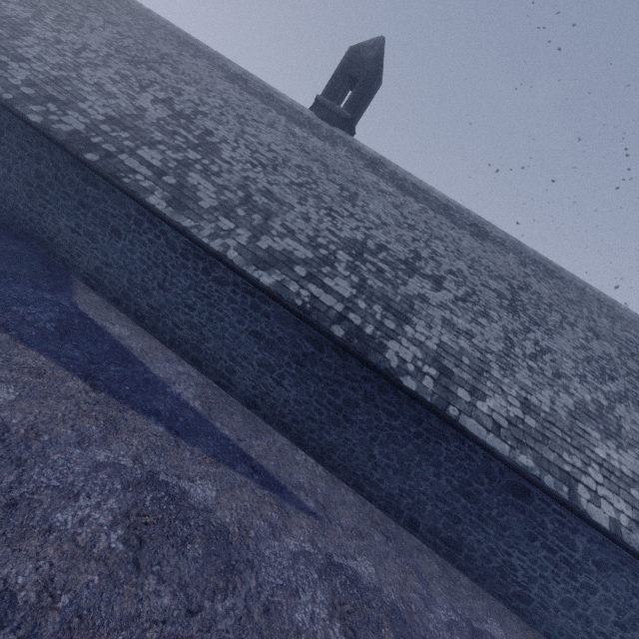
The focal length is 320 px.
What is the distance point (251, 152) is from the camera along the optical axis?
35.8 feet

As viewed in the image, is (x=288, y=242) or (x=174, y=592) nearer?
(x=174, y=592)

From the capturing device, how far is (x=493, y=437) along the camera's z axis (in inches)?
283

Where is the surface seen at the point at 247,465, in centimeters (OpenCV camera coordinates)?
(-144, 292, 637)

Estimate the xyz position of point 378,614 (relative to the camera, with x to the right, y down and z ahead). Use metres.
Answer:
(0.96, 4.79, 5.18)

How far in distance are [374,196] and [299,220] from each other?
3808 millimetres

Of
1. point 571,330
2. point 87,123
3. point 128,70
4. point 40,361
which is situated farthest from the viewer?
point 128,70

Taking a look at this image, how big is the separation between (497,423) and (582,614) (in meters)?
4.49

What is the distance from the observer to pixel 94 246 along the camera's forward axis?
340 inches

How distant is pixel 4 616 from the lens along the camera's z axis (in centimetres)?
286

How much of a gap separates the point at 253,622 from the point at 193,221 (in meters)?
7.96

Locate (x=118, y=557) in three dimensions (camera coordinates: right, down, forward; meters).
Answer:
(-2.36, 2.80, 3.75)

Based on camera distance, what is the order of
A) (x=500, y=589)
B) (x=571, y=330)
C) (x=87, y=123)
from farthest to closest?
(x=571, y=330), (x=87, y=123), (x=500, y=589)

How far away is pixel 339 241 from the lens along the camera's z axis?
9547 millimetres

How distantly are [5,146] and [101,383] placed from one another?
8204 mm

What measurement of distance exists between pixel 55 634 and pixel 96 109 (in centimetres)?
1210

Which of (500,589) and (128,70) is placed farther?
(128,70)

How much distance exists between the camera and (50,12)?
468 inches

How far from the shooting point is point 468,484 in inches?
290

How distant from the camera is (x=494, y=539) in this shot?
7336 millimetres

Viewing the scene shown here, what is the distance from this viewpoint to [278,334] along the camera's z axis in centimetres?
791

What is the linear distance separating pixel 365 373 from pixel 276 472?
2923 mm

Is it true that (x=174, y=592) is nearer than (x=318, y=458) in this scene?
Yes
